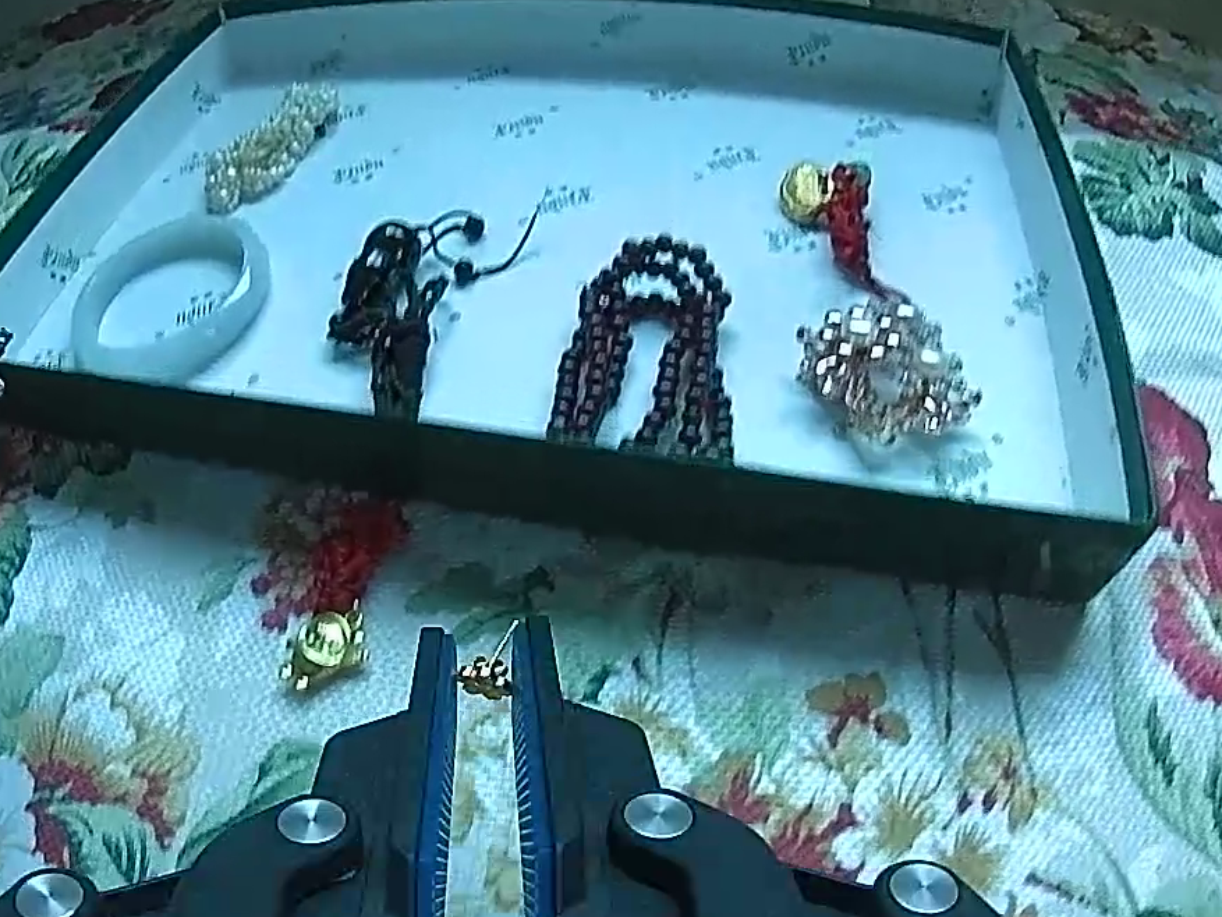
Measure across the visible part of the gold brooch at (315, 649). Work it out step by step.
Real size ≈ 1.9 cm
Edges: (283, 663), (363, 629)
Size in pixels = √((363 - 283)² + (663 - 629)²) = 87 px
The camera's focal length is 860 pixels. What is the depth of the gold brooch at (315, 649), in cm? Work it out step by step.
Distance = focal length × real size / size in pixels = 860 × 1.9 / 87 = 18.8 cm
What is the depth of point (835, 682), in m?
0.162
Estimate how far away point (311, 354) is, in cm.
23.8
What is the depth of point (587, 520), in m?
0.188
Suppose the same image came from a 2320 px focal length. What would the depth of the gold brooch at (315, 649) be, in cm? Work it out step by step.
Distance = focal length × real size / size in pixels = 2320 × 1.9 / 87 = 50.7 cm
